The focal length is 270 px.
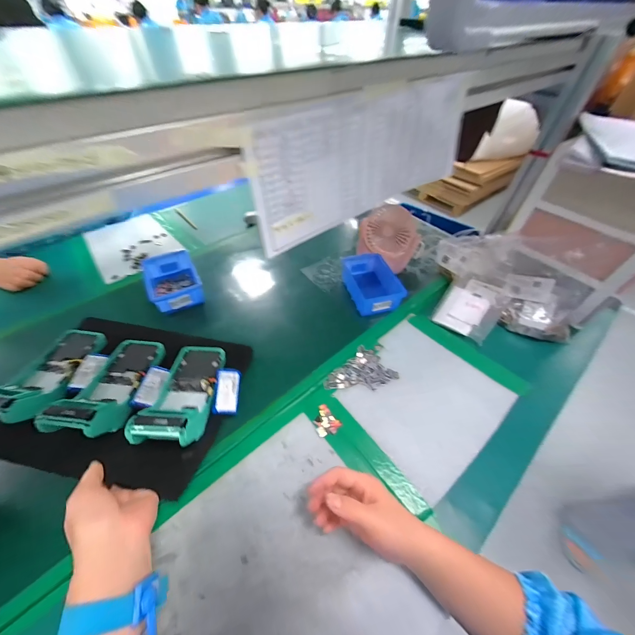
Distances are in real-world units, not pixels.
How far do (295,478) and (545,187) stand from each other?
2.162 ft

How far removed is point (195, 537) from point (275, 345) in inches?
14.80

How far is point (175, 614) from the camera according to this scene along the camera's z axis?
11.52 inches

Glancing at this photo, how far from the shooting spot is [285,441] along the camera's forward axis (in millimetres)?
414

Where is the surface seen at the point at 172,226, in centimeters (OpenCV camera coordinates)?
(-43.2, -27.0, 80.3)

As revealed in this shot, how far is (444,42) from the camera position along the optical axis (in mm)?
154

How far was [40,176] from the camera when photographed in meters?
0.135

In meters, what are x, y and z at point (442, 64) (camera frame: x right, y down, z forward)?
(0.122, -0.247, 0.264)

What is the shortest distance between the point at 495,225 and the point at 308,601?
2.819 ft

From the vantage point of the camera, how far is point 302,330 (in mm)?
631

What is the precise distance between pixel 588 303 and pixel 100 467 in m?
0.847

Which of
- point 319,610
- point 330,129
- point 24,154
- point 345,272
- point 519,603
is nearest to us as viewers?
point 24,154

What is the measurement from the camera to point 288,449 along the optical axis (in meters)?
0.407

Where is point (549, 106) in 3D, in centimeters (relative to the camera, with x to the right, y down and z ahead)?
(44.5, -40.5, 51.6)

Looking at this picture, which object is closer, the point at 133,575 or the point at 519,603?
the point at 133,575

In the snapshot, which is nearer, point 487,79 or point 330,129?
point 330,129

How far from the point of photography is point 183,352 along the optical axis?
468 mm

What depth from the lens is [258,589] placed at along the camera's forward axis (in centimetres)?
30.9

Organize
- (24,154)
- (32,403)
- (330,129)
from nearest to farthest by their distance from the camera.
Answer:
(24,154) → (330,129) → (32,403)

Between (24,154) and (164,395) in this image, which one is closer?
(24,154)

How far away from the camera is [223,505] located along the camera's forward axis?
34.7 cm

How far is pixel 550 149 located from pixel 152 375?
32.69 inches

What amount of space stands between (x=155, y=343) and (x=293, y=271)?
375 millimetres
